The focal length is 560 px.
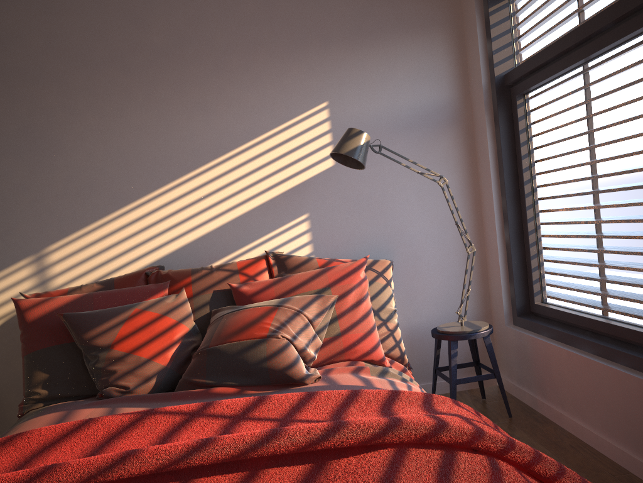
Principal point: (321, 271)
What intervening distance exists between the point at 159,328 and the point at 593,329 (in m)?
2.07

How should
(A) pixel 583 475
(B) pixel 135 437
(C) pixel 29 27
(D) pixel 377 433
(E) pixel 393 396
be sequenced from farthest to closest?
(C) pixel 29 27 > (A) pixel 583 475 > (E) pixel 393 396 > (B) pixel 135 437 > (D) pixel 377 433

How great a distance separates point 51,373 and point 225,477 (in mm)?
1476

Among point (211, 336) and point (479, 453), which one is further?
point (211, 336)

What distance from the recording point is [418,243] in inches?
135

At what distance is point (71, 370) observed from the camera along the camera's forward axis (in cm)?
252

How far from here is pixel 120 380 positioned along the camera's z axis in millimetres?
2370

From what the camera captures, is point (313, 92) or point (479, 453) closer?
point (479, 453)

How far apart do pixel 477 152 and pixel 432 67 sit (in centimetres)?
58

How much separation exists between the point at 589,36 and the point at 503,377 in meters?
1.96

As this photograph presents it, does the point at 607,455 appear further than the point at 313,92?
No

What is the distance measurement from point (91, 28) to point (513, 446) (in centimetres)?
307

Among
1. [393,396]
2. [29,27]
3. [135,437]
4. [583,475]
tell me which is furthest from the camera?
[29,27]

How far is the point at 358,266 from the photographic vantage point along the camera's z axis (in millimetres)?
2851

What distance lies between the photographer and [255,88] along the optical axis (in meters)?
3.26

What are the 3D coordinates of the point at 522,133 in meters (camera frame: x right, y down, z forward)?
(1.13, -0.78, 3.12)

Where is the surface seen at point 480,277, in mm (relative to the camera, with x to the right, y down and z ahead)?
(999, 35, 3489)

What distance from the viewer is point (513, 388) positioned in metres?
3.30

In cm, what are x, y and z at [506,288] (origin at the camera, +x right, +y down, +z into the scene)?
(110, 10, 331)

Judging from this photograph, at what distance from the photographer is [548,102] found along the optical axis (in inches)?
113

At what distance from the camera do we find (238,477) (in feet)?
4.59

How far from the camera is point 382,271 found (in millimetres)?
3174

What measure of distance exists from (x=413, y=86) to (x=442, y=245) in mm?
979
